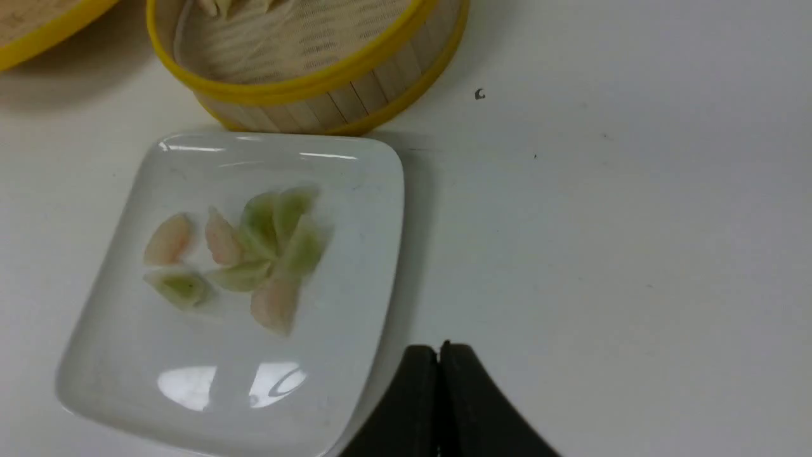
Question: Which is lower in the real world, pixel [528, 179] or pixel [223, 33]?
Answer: pixel [528, 179]

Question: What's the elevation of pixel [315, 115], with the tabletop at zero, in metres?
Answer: 0.036 m

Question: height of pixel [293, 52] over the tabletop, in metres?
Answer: 0.032 m

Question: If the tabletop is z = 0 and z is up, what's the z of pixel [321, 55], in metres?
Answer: 0.035 m

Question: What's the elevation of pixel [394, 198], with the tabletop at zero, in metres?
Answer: 0.019 m

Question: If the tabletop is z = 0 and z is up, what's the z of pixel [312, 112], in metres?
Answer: 0.040 m

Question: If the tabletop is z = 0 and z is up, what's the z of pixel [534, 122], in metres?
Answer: 0.000 m

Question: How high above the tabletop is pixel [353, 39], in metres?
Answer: 0.036 m

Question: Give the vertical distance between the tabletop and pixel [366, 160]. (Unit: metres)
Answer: 0.019 m

